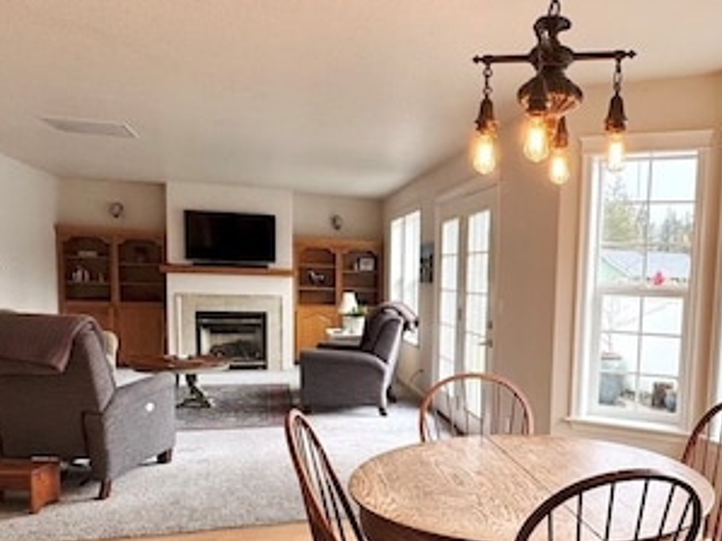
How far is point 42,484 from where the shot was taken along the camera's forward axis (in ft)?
12.5

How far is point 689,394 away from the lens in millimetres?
2905

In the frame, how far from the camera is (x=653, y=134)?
121 inches

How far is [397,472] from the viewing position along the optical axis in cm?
195

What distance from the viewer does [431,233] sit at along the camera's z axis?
6.50m

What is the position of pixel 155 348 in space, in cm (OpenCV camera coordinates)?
(-256, 111, 921)

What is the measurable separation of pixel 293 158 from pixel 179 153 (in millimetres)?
1074

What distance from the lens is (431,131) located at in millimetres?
4804

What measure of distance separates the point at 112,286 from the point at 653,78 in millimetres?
7552

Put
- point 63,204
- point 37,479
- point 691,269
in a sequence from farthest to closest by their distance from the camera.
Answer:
point 63,204
point 37,479
point 691,269

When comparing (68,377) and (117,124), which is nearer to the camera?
(68,377)

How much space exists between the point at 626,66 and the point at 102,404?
11.0ft

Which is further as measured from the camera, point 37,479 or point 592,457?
point 37,479

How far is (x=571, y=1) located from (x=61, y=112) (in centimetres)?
394

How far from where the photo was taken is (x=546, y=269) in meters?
3.51

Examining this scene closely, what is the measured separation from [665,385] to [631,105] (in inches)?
59.9

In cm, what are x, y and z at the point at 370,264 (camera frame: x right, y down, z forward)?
(27, -6, 943)

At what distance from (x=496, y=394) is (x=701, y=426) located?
205 cm

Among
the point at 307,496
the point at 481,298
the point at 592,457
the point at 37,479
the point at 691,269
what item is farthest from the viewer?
the point at 481,298

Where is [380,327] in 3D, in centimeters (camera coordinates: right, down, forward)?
(26, 56, 603)

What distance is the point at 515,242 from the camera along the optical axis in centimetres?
393

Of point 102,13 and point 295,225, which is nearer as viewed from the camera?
point 102,13

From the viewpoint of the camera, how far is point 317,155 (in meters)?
6.22
